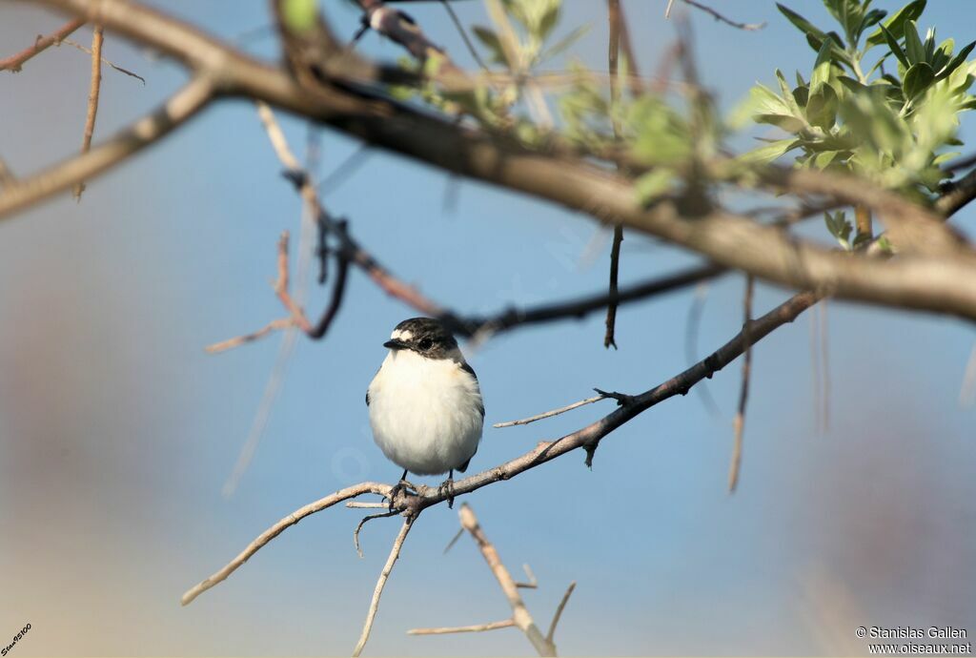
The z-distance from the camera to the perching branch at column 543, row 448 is 64.3 cm.
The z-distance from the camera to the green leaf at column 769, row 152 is 58.3 cm.
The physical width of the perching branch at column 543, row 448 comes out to 0.9 cm.
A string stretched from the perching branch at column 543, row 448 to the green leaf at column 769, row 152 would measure 17.6 cm.
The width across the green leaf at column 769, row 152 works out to 0.8 cm.
